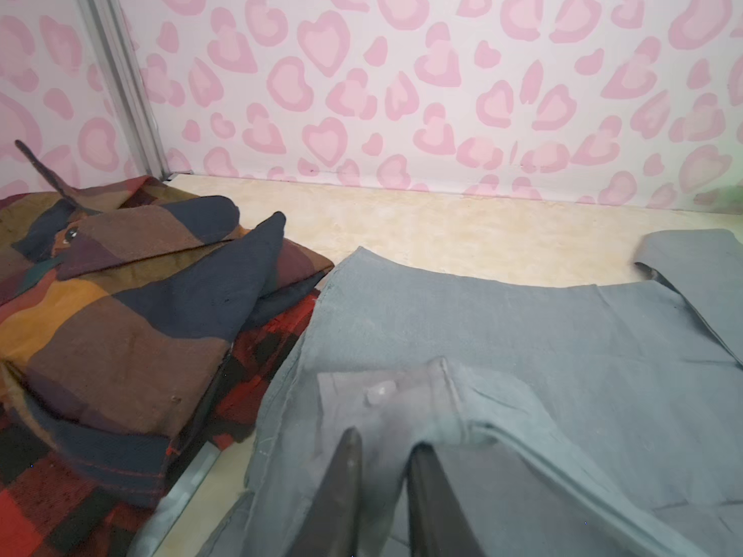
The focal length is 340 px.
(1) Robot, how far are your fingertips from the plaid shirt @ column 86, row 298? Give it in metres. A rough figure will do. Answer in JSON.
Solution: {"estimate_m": 0.20}
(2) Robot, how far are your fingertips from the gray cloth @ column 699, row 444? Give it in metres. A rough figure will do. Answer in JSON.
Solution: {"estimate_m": 0.30}
